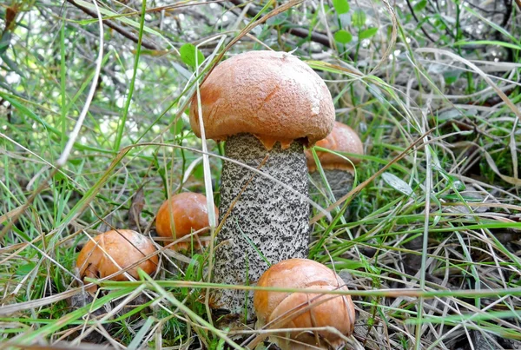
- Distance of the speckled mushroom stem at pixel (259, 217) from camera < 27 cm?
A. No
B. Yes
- A. No
